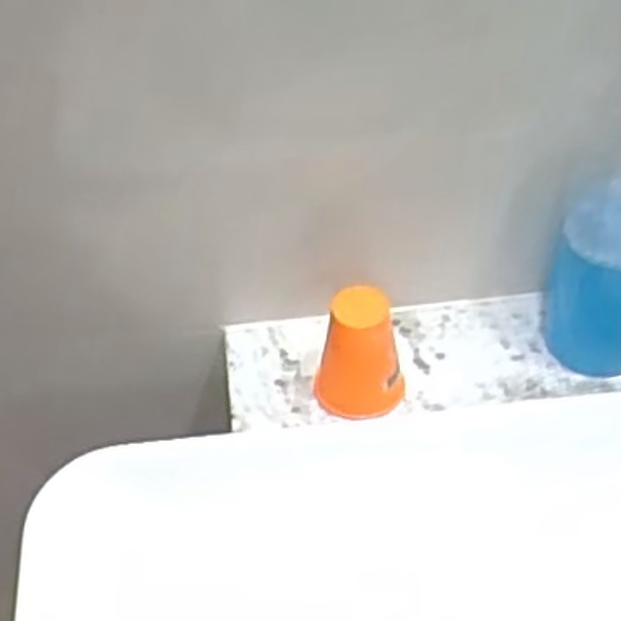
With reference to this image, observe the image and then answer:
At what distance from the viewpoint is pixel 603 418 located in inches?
20.31

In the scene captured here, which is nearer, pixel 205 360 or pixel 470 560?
pixel 470 560

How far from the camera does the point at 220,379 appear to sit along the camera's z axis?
2.127 ft

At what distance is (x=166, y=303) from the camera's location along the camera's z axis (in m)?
0.623

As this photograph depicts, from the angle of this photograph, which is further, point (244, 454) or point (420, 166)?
point (420, 166)

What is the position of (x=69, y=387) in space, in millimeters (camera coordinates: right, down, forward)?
(-159, 51, 660)

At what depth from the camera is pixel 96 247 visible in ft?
1.962

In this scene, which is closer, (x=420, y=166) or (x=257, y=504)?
(x=257, y=504)

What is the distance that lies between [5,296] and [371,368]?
226 mm

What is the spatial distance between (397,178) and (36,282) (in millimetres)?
222

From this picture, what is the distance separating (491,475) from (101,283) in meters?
0.257

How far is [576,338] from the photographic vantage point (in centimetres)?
57.6

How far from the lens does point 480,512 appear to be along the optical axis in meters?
0.520

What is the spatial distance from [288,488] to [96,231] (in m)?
0.193

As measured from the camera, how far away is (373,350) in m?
0.545

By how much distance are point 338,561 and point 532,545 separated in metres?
0.101

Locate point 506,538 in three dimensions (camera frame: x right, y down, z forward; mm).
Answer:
(101, 118, 519)

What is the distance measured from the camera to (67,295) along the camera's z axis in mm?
607

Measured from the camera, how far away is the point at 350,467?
0.521 meters

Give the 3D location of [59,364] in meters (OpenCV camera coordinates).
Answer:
(-0.162, 0.035, 0.648)

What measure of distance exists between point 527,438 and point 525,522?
0.043 meters
